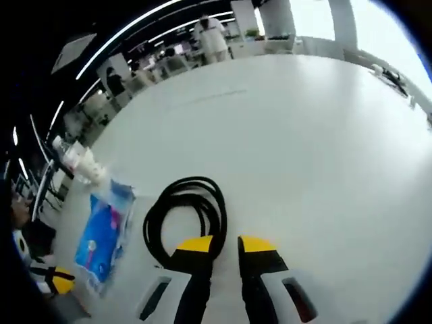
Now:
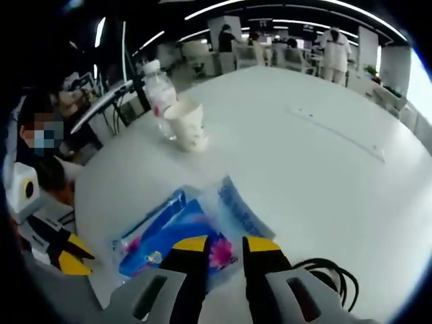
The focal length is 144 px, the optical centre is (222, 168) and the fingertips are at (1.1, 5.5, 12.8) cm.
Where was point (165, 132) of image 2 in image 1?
[84, 181]
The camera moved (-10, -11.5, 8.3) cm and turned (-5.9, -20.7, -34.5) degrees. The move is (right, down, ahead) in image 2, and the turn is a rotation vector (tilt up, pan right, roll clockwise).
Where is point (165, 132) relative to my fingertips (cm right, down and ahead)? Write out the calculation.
Same point in image 1: (84, 181)
Lens distortion: too large to triangulate
Estimated depth ≈ 29.8 cm
Right of the camera ≈ -13.0 cm
Down from the camera ≈ -8.2 cm
From the fingertips = (right, down, depth) − fingertips = (-13.0, -8.2, 29.8) − (1.1, 5.5, 12.8) = (-14.1, -13.7, 17.0) cm
Between the fingers? no
